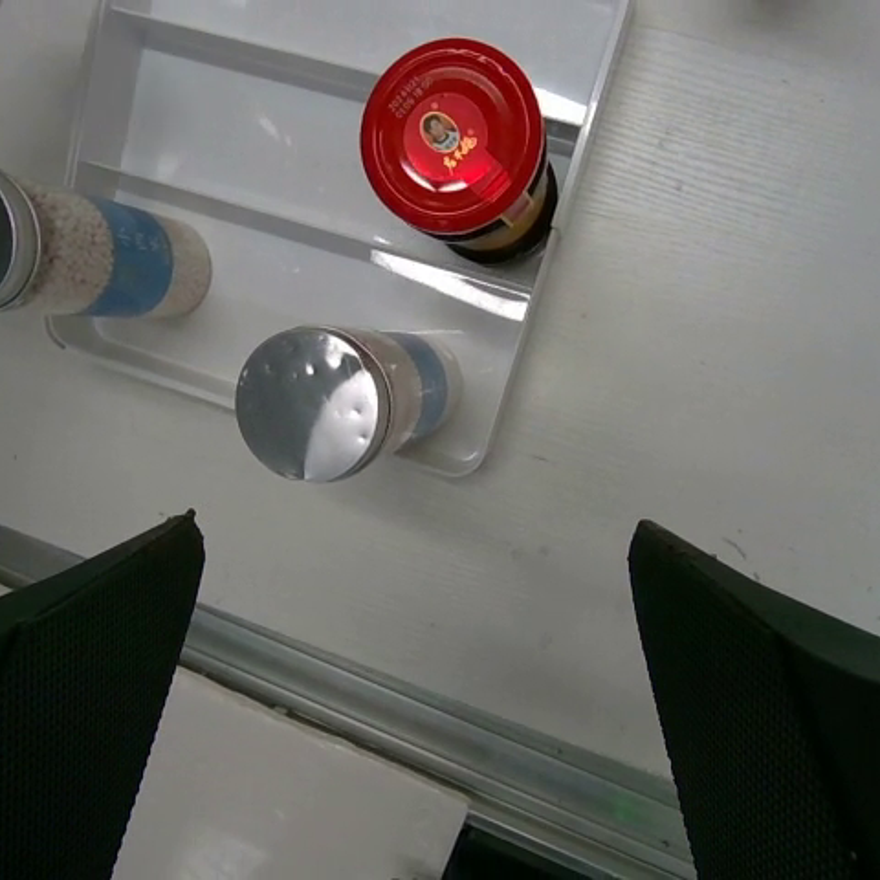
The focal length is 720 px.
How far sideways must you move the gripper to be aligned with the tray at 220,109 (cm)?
12.3 to the left
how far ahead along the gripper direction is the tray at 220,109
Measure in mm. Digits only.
325
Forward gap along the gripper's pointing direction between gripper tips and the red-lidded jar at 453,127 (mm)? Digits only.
165
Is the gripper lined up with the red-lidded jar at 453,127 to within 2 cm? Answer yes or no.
Yes.
